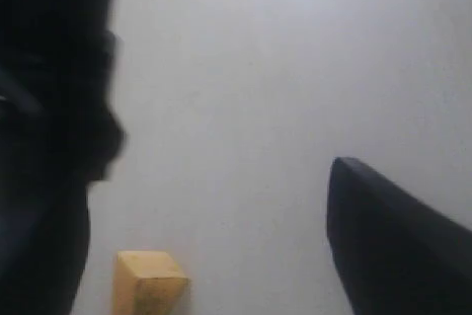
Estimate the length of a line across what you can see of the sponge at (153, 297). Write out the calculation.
True size ≈ 4.9 cm
Edges: (112, 296), (180, 299)
Size in pixels = sqrt((180 - 112)^2 + (299 - 296)^2) = 68 px
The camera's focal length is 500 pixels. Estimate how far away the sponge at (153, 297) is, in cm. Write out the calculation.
Distance = focal length * true size / size in pixels = 500 * 4.9 / 68 = 36.0 cm
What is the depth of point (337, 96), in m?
0.400
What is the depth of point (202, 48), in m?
0.518
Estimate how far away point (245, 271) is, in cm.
35.5
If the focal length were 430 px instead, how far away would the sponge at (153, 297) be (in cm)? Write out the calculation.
Distance = focal length * true size / size in pixels = 430 * 4.9 / 68 = 31.0 cm
